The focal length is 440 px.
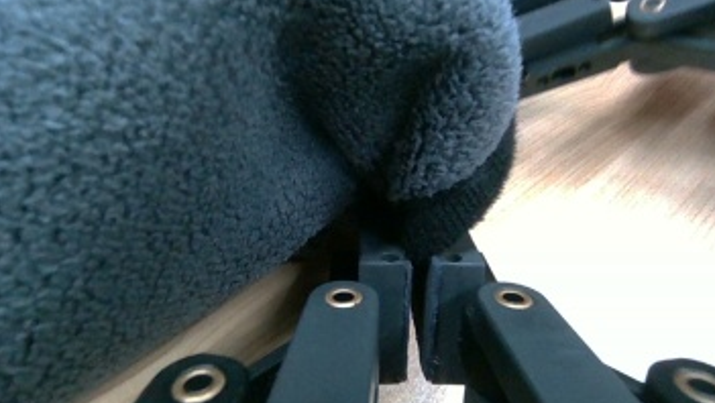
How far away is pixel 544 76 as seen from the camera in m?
0.141

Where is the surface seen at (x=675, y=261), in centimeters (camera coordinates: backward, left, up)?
(-13.7, -9.9, -1.9)

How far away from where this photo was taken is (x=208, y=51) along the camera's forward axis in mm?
61

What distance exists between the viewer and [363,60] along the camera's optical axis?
0.065 metres

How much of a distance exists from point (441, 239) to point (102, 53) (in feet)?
0.202

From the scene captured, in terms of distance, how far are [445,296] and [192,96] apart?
53mm

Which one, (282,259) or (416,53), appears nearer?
(416,53)

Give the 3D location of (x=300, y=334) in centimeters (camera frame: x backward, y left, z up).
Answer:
(-6.2, 0.8, -1.9)

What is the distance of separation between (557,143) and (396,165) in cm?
10.4

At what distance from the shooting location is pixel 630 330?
123 millimetres

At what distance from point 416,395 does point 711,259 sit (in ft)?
0.367

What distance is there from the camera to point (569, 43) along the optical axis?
13.3 centimetres

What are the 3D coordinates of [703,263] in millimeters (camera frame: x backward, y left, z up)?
(-137, -109, -20)

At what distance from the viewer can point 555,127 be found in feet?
0.535

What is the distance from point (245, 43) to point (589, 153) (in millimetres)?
137

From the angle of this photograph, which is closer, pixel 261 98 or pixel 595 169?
pixel 261 98

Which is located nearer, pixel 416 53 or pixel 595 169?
pixel 416 53

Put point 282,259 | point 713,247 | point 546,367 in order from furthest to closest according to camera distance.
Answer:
point 713,247 > point 282,259 > point 546,367

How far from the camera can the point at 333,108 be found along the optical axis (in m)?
0.073

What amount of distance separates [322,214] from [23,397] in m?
0.059

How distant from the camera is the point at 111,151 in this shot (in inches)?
2.39

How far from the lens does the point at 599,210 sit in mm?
145

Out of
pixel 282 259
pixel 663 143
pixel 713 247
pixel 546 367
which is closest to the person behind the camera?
pixel 546 367
